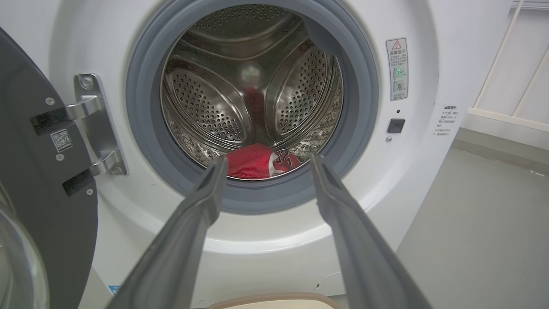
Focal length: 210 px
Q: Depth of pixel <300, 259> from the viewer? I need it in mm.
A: 434
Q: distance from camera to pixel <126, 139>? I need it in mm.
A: 292
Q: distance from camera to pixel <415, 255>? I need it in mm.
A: 673
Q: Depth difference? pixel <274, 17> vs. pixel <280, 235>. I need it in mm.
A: 133
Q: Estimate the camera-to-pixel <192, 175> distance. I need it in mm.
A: 366
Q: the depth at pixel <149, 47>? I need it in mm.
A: 240
